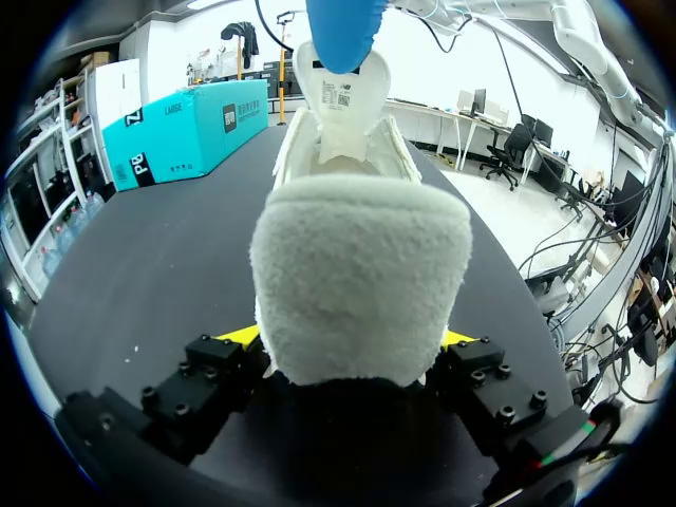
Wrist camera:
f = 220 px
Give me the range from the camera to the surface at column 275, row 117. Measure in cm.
262.1

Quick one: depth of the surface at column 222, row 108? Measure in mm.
306

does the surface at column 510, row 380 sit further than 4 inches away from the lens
No.

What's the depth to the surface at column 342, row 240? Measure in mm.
50

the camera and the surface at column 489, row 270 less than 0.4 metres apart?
Yes.

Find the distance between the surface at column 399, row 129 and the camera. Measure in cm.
289.4

